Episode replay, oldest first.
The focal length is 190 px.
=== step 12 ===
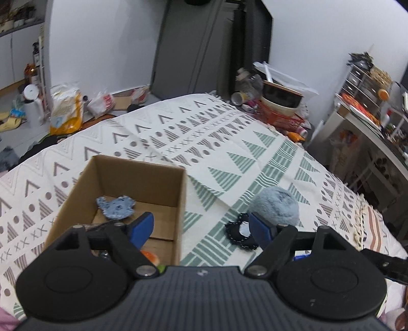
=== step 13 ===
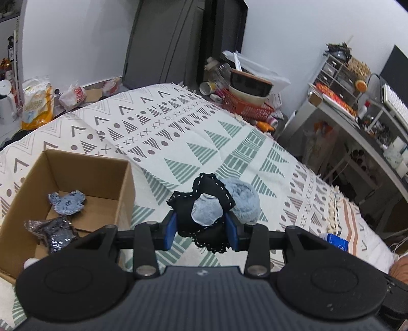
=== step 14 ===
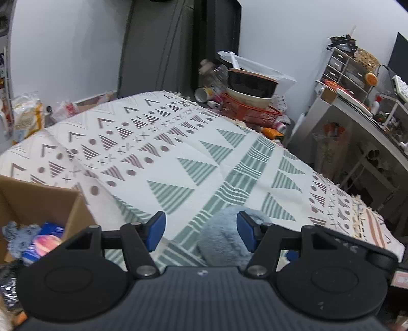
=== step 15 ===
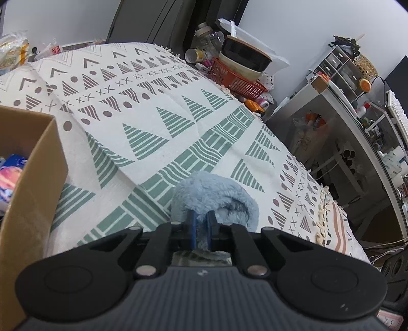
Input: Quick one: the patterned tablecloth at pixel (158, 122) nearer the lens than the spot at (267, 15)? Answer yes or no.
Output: Yes.
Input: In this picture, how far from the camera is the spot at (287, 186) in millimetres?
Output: 395 millimetres.
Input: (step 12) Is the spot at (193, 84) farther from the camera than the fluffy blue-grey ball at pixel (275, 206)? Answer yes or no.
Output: Yes.
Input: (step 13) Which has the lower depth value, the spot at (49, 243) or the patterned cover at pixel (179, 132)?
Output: The spot at (49, 243).
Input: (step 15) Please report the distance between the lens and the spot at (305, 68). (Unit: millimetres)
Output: 715 millimetres.
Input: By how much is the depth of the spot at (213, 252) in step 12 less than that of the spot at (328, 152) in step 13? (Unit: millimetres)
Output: 488 millimetres.
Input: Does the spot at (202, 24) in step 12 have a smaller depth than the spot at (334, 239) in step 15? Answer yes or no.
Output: No.
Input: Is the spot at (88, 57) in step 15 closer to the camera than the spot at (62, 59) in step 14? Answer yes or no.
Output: Yes.
